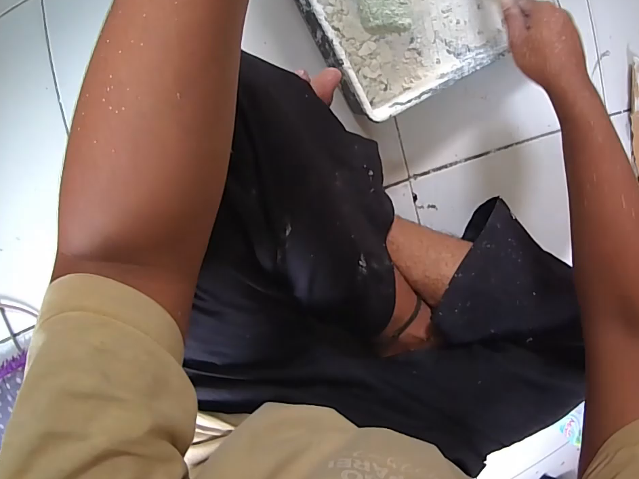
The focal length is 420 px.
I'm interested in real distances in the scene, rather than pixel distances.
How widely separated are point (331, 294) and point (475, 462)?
316mm

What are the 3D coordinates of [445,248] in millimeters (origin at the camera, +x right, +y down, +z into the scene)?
(151, 11, 485)

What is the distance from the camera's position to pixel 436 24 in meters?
0.459

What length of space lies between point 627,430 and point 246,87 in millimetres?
379

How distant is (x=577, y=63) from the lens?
1.132ft

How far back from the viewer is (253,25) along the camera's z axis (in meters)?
0.445

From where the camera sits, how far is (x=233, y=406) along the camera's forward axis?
353 mm

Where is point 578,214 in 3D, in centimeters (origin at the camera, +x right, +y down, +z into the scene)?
(25.0, -2.4, 34.9)

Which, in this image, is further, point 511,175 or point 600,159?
point 511,175

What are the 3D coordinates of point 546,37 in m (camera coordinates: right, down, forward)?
(0.223, -0.211, 0.345)

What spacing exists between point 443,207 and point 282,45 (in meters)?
0.309

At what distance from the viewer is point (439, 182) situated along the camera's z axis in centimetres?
55.1

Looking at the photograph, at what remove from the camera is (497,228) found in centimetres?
49.7

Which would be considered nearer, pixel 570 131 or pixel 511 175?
pixel 570 131

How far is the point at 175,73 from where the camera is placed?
172 millimetres

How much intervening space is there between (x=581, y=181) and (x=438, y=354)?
0.899ft

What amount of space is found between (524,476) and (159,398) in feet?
3.469

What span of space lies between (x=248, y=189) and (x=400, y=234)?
0.824 feet

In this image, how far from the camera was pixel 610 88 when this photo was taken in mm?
560

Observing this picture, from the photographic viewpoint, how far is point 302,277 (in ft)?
1.164
